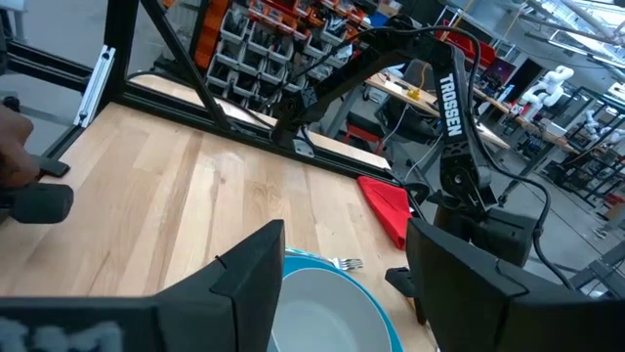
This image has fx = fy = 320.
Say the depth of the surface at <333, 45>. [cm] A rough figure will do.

212

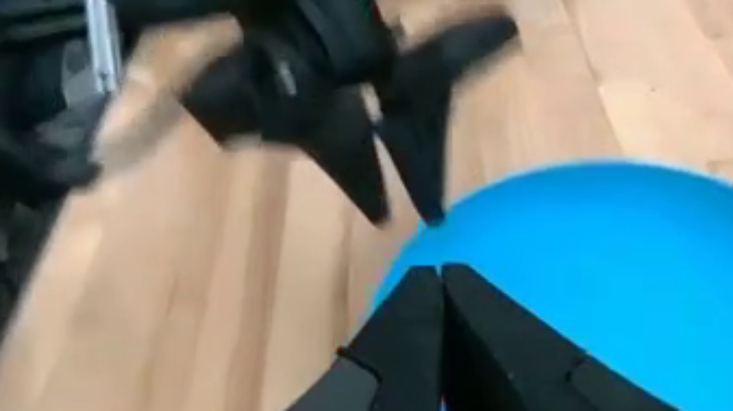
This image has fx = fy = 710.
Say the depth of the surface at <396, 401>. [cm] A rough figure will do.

6

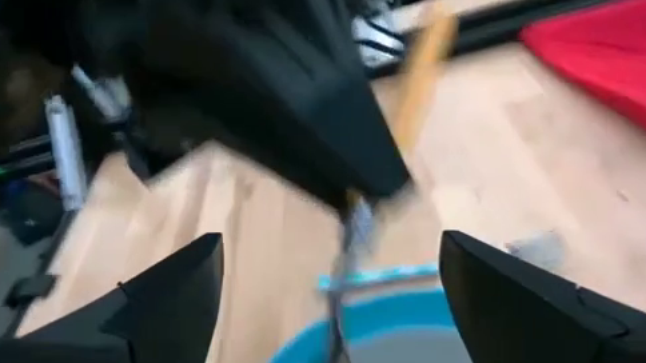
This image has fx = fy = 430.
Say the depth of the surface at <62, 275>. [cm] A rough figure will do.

44

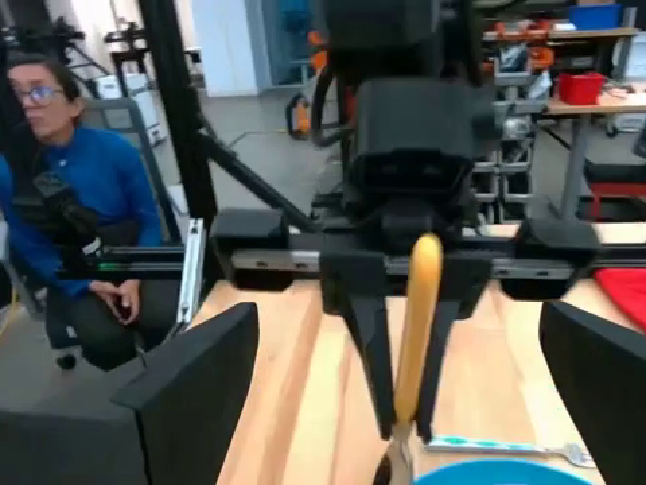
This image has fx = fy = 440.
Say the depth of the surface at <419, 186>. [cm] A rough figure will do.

19

